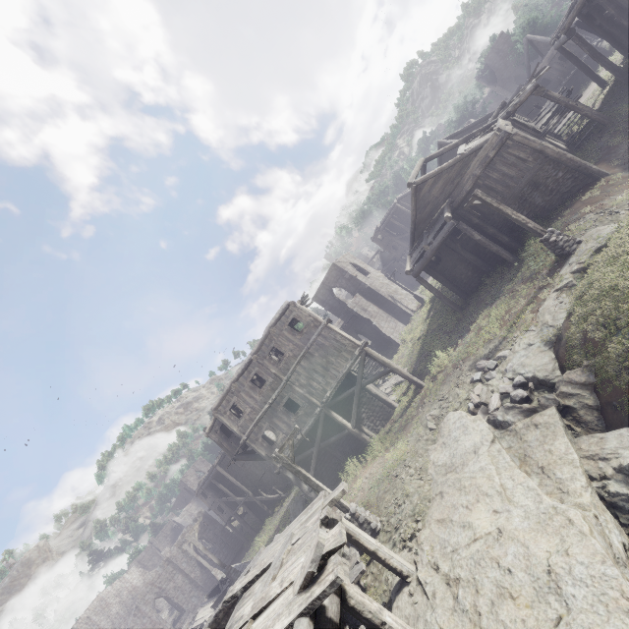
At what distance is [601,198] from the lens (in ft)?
50.2

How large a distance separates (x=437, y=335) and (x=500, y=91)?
5893 cm

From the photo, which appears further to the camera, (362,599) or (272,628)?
(362,599)

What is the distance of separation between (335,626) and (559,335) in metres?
11.1

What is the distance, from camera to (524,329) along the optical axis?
12773 millimetres

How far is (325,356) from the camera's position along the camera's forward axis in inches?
805

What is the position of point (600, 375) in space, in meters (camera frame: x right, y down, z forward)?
(8.01, 1.72, 8.79)

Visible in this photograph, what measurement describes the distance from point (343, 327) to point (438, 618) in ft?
92.9

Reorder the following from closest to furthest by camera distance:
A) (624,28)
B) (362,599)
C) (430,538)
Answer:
(362,599), (430,538), (624,28)

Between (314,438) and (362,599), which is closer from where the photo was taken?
(362,599)

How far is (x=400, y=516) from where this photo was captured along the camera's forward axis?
35.8 feet

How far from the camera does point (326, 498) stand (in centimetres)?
827

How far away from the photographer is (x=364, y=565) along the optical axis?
33.3 feet

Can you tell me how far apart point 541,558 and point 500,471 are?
120 inches

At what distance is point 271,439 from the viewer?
23219 millimetres

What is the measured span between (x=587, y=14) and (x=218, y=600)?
48.7 meters

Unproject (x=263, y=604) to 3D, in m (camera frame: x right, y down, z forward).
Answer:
(-0.96, 5.51, 5.97)

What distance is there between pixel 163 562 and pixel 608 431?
5042cm

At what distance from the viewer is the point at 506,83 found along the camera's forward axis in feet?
174

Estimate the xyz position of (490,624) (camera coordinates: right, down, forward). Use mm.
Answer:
(3212, 5646, 5727)

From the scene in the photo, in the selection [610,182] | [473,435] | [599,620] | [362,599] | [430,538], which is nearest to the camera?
[599,620]

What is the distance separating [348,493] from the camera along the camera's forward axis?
17.3 meters

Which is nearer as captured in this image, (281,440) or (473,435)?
(473,435)
